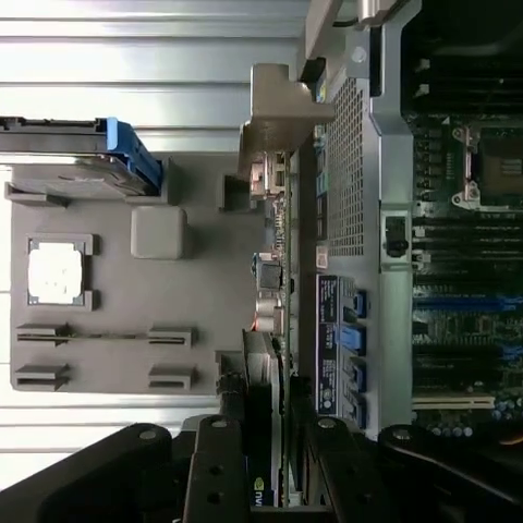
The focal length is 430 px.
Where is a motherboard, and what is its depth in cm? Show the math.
Position in the image: (501, 242)
Opposite edges: (497, 118), (504, 420)
Size in pixels = sqrt((504 - 497)**2 + (420 - 118)**2) = 302 px
True size ~ 25.7 cm
Depth = focal length * true size / size in pixels = 430 * 25.7 / 302 = 36.6 cm
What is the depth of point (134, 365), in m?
0.373
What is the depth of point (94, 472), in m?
0.085
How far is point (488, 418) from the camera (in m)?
0.363
